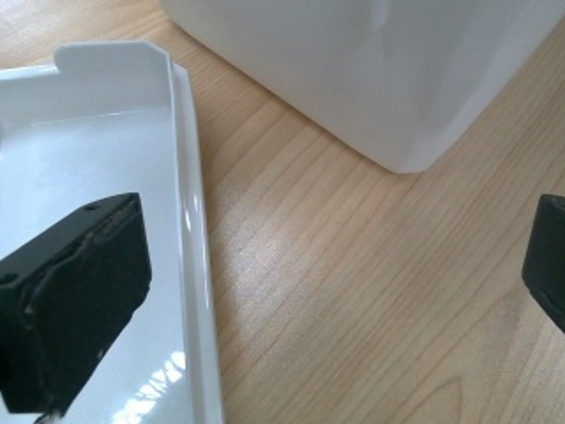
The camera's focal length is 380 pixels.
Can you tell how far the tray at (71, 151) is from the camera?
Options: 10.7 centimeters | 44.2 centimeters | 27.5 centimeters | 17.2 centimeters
17.2 centimeters
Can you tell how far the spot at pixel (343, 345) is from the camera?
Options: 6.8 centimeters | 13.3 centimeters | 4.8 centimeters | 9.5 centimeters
13.3 centimeters
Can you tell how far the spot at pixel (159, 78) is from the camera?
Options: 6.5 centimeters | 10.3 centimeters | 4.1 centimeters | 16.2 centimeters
16.2 centimeters
